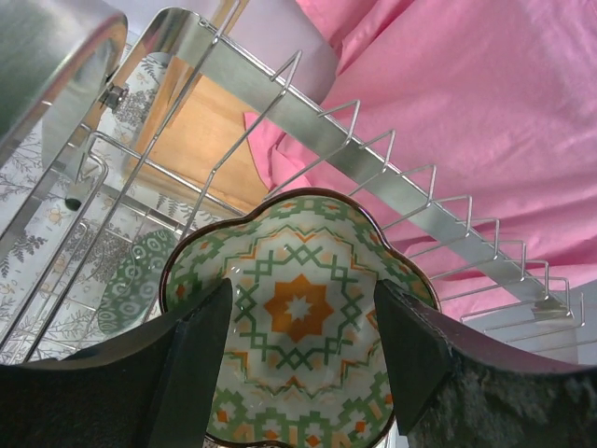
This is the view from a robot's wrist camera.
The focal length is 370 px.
### Tell me which of pixel (243, 65) and pixel (577, 34) is more distant from the lens. Use a full sentence.
Between pixel (243, 65) and pixel (577, 34), the object deeper in the scene is pixel (577, 34).

### Tell me which of pixel (101, 207) and pixel (485, 163) is more distant from the lens. Use a full sentence.
Between pixel (101, 207) and pixel (485, 163), the object deeper in the scene is pixel (101, 207).

### Tell me which of pixel (62, 40) and pixel (117, 275) is more distant from the lens. Use a full sentence.
Between pixel (62, 40) and pixel (117, 275), the object deeper in the scene is pixel (117, 275).

### Camera distance of pixel (492, 67)? In inches, please. Roughly is fine. Use a full sentence.
The estimated depth of pixel (492, 67) from the camera is 14 inches.

### Calculate the distance from pixel (62, 40) to pixel (577, 34). In inches, please. Roughly is fine. Use a full sentence.
The Euclidean distance from pixel (62, 40) to pixel (577, 34) measures 15 inches.

